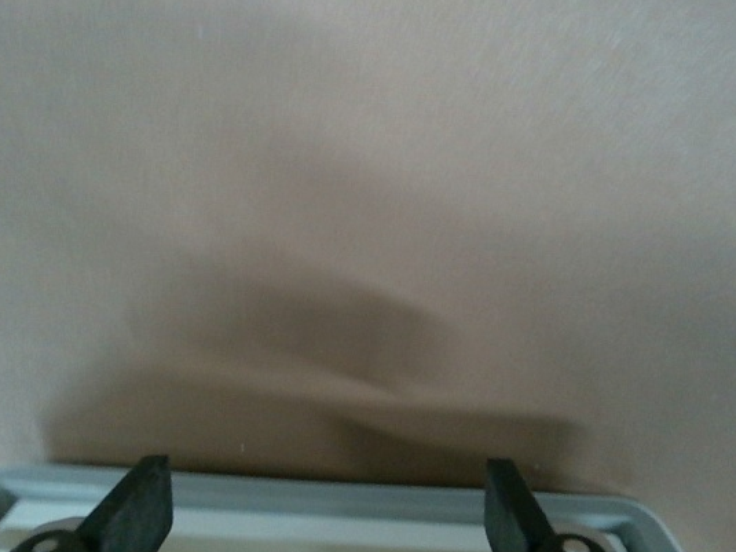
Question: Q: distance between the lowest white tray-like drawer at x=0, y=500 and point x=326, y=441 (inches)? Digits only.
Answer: 5.2

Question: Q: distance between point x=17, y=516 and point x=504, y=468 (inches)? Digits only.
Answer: 7.4

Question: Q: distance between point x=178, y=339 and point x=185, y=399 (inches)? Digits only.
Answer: 1.1

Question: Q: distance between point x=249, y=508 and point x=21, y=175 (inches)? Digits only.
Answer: 5.9

